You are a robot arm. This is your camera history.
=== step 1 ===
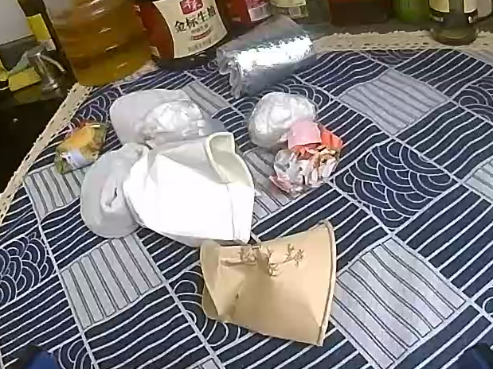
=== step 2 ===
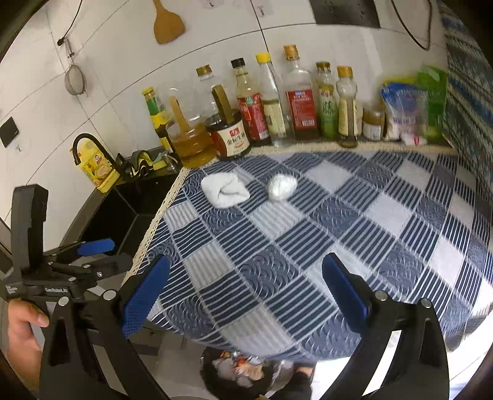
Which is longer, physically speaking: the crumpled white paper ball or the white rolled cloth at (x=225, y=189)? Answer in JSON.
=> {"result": "white rolled cloth"}
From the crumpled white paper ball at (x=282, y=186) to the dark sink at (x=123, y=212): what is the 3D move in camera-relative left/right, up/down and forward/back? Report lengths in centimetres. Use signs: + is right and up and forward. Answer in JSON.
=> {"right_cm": -59.8, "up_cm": -6.8, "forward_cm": 39.3}
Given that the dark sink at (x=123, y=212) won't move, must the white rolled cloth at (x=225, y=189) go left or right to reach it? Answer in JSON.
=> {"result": "left"}
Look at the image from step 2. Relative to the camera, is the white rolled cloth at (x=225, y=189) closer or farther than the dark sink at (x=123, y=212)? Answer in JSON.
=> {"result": "closer"}
